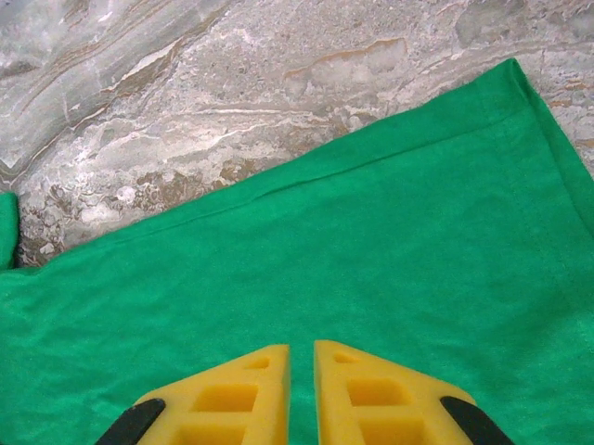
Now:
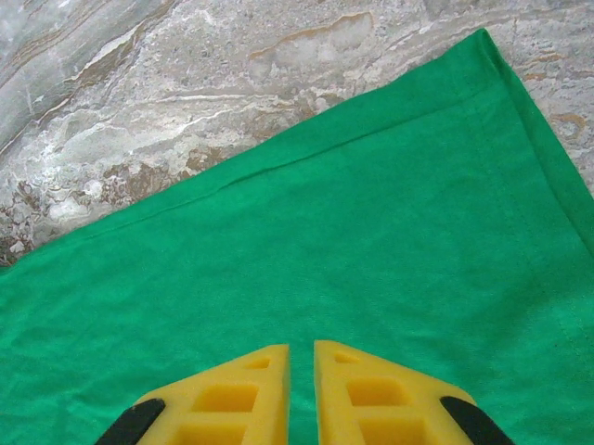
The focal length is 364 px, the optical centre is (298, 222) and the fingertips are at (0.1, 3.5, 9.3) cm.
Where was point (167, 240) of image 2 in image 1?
[199, 246]
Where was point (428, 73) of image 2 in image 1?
[459, 97]
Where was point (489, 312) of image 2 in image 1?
[514, 324]
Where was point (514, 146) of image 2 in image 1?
[541, 167]
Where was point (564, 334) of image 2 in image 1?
[587, 346]
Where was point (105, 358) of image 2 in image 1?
[132, 358]
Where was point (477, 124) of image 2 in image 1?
[505, 146]
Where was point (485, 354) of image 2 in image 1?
[510, 364]
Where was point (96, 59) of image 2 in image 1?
[133, 71]
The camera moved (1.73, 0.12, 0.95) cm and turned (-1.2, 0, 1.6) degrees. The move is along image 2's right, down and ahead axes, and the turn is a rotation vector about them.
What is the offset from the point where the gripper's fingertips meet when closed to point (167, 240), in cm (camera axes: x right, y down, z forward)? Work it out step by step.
Same point in image 1: (199, 246)
Lens distortion: small
Corrected for the turn = (199, 246) rotated by (1.2, 0, -1.6) degrees = (200, 241)
Parallax in x = 200 - 167 = 33 px
Pixels from centre = 200 - 298 = -98 px
Depth = (focal length * move right - pixels from centre * move ahead) / parallax = (364 * 1.73 - (-98) * 0.95) / 33 = (629.72 - (-93.1)) / 33 = 722.82 / 33 = 21.9 cm
Right of the camera = (x - centre x) * depth / focal length = (167 - 298) * 21.9 / 364 = -7.9 cm
Down from the camera = (y - centre y) * depth / focal length = (240 - 222) * 21.9 / 364 = 1.1 cm
From the fingertips = (right, down, depth) - fingertips = (-7.9, 1.1, 21.9) - (0.1, 3.5, 9.3) = (-8.0, -2.4, 12.6) cm
Between the fingers? no
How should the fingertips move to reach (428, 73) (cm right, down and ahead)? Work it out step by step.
Same point in image 1: (459, 97)
Lens distortion: small
Corrected for the turn = (459, 97) rotated by (1.2, 0, -1.6) degrees = (457, 84)
Parallax in x = 457 - 428 = 29 px
Pixels from centre = 457 - 298 = 159 px
Depth = (focal length * move right - pixels from centre * move ahead) / parallax = (364 * 1.73 - 159 * 0.95) / 29 = (629.72 - 151.05) / 29 = 478.67 / 29 = 16.5 cm
Right of the camera ~ 6.0 cm
Down from the camera ~ -6.9 cm
From the fingertips = (right, down, depth) - fingertips = (6.0, -6.9, 16.5) - (0.1, 3.5, 9.3) = (5.9, -10.4, 7.2) cm
Between the fingers? no
